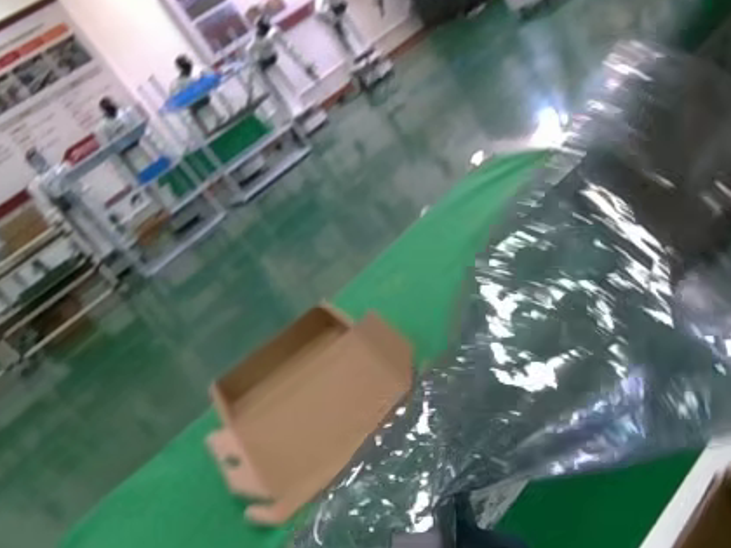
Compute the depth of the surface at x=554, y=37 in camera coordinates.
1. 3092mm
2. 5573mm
2
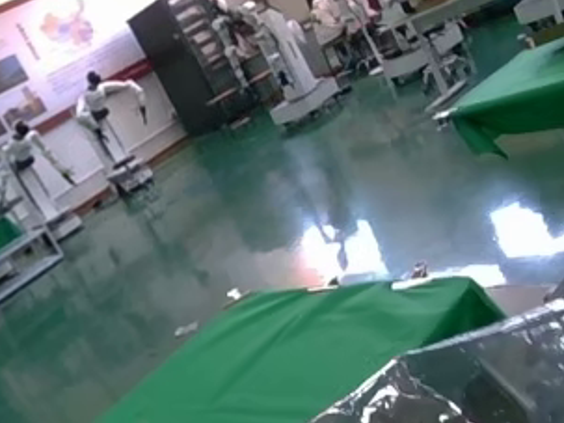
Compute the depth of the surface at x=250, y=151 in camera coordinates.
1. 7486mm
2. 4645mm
1
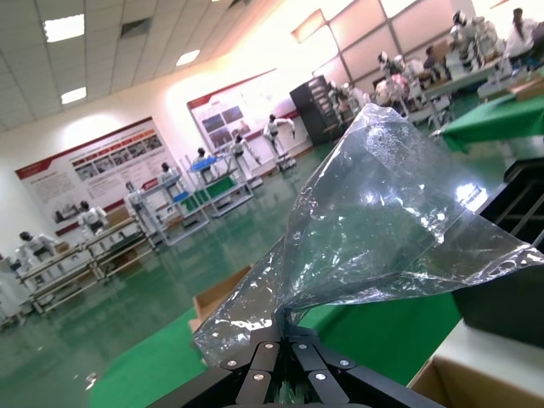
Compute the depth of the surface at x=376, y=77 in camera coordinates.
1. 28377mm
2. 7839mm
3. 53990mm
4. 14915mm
2
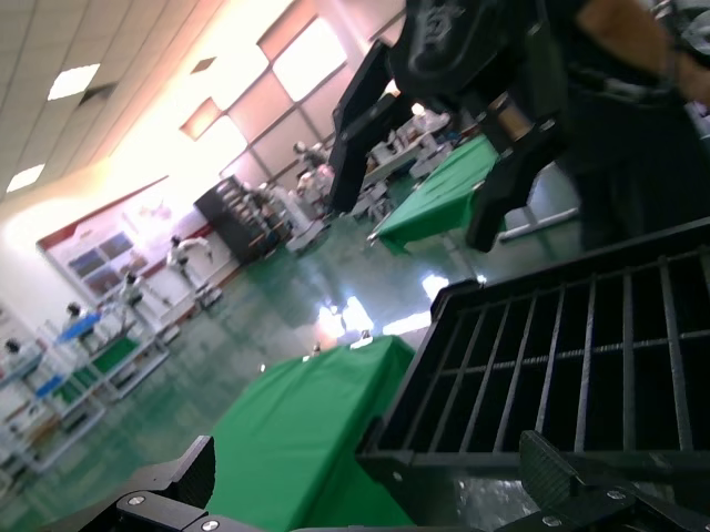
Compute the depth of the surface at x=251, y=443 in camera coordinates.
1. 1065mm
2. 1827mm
1
